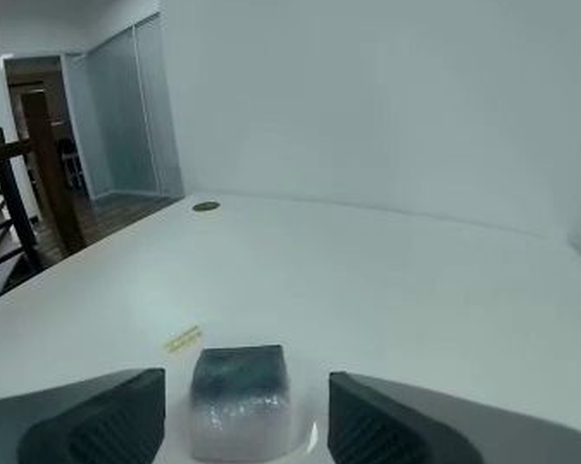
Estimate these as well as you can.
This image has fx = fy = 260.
Is the spot at (338, 238) at a shallower depth than the spot at (50, 69)? Return a boolean.
True
Is the spot at (285, 278) at a shallower depth than the spot at (290, 80)? Return a boolean.
True
Is the spot at (419, 250) at a shallower depth than the spot at (95, 452)? Return a boolean.
False
Is the gap between the camera and the spot at (81, 314) smaller than 0.5 meters? Return a boolean.
True
How far do you reckon the spot at (338, 238) is from the spot at (95, 452) in metres? Leave out the unit.
0.389
Quick check: how far is the spot at (419, 250) from the spot at (285, 278) in metres? Leave out the unit.
0.207
